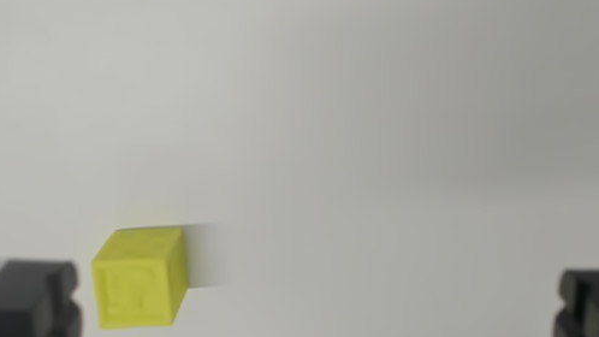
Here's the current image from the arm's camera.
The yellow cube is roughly 2.8 inches across.
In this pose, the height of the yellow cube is 2.0 inches.
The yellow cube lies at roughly 17.5 inches from the camera.
